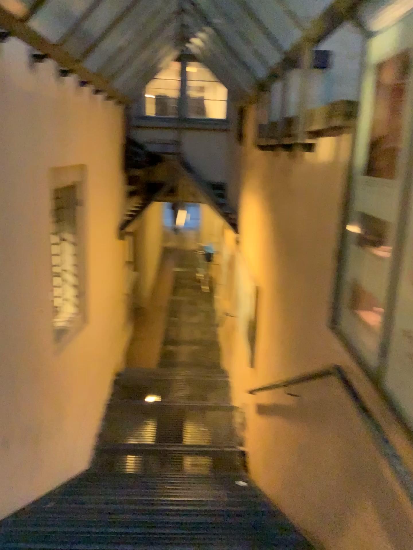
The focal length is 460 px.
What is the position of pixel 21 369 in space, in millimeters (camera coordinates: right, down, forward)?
(-1312, 717, 3262)

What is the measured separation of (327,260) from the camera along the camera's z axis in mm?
2199

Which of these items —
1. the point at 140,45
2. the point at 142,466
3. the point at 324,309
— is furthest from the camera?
the point at 142,466

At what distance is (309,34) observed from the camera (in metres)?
2.34

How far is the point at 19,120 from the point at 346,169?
7.22 ft

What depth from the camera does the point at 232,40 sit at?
360 centimetres

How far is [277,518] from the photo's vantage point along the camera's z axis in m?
2.69

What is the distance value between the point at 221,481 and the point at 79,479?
1.21 metres

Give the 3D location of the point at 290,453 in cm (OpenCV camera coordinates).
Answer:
(49, 108, 267)

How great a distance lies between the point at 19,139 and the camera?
306 centimetres

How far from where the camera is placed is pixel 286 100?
4.44 meters

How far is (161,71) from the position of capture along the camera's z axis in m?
4.22

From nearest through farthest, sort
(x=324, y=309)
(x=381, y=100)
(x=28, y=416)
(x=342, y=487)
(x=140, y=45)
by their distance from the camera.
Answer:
1. (x=381, y=100)
2. (x=342, y=487)
3. (x=324, y=309)
4. (x=28, y=416)
5. (x=140, y=45)

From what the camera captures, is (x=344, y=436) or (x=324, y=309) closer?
(x=344, y=436)

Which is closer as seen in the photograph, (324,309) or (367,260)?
(367,260)

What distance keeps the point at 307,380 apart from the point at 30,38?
8.59 ft

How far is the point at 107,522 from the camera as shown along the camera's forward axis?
2600 mm

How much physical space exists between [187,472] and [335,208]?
3.22 m

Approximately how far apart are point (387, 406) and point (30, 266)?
2.60m

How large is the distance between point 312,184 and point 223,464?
11.2 feet

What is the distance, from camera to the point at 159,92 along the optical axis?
430 centimetres

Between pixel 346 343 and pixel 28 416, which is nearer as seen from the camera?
pixel 346 343

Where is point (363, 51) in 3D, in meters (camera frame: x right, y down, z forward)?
(0.62, -0.86, 1.81)
